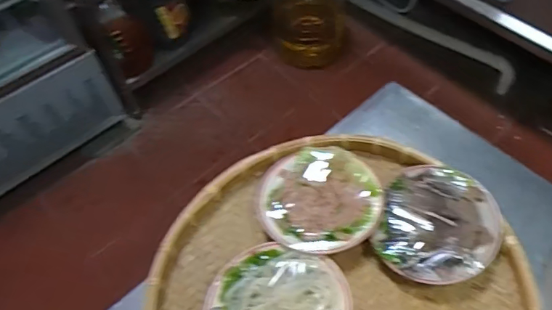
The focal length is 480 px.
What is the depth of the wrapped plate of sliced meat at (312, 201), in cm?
60.7
